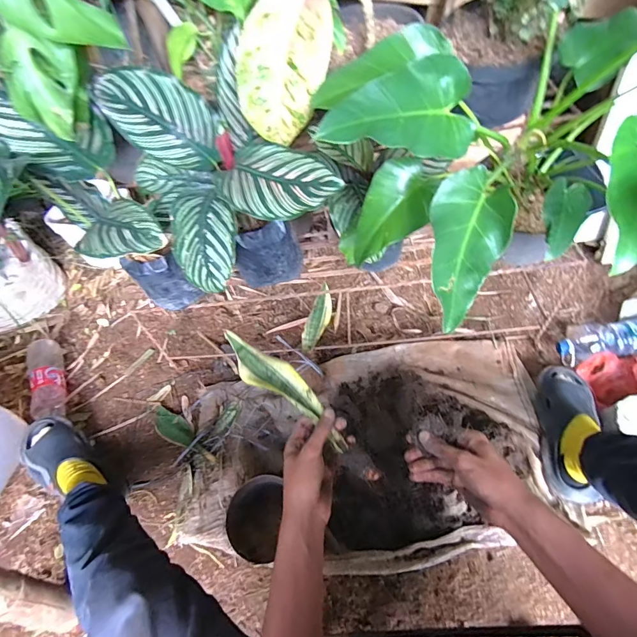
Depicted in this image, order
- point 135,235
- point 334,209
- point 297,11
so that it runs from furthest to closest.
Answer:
point 334,209, point 135,235, point 297,11

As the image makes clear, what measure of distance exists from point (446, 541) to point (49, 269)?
148.9 cm

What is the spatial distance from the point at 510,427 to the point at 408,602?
1.398 feet

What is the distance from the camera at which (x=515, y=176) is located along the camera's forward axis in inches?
26.61

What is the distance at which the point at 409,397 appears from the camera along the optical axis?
86.3 centimetres

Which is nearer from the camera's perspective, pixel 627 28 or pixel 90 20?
pixel 90 20

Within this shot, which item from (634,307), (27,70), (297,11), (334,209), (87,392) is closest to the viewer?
(27,70)

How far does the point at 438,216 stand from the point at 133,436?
94.7 centimetres

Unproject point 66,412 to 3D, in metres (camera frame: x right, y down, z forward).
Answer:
(-0.719, 0.268, 1.070)

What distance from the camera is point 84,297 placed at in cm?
138.3

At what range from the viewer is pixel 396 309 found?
3.730 feet

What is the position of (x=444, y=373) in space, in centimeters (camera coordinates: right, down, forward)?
(32.7, 14.2, 97.4)

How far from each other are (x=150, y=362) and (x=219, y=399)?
0.949ft

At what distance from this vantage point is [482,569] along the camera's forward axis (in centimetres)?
71.3

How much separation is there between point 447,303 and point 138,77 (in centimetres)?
56.6

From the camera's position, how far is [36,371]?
107.2cm

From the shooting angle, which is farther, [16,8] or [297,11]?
[297,11]

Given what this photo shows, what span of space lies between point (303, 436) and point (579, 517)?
61.5 cm

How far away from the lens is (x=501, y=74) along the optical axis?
66.0 cm

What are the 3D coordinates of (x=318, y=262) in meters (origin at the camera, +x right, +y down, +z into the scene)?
(-0.001, -0.198, 1.334)

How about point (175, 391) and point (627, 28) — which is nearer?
point (627, 28)

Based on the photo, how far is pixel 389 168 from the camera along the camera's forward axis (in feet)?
1.839

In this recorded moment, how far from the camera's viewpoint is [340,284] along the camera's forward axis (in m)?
1.262
